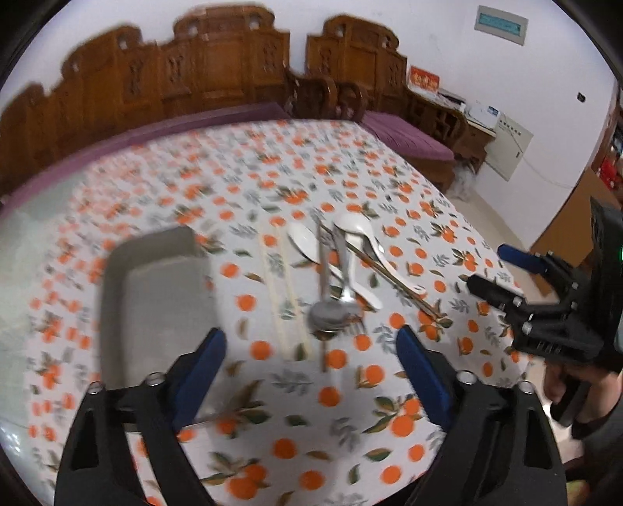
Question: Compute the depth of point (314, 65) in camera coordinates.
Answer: 99.0 cm

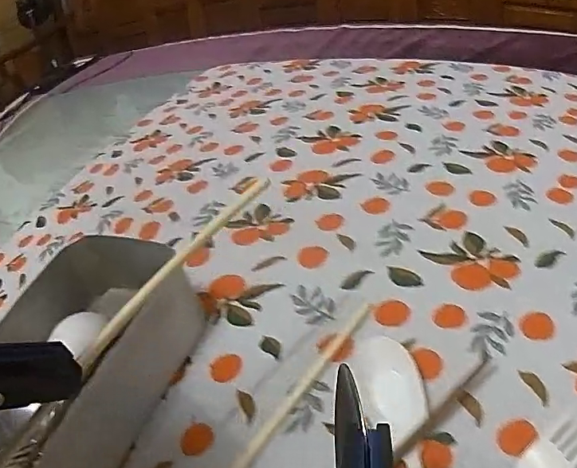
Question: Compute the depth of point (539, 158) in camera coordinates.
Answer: 38.2 cm

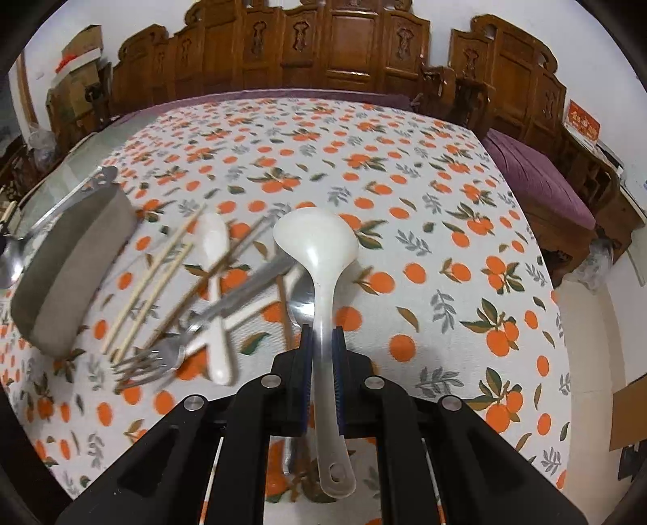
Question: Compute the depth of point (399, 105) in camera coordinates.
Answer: 80.5 cm

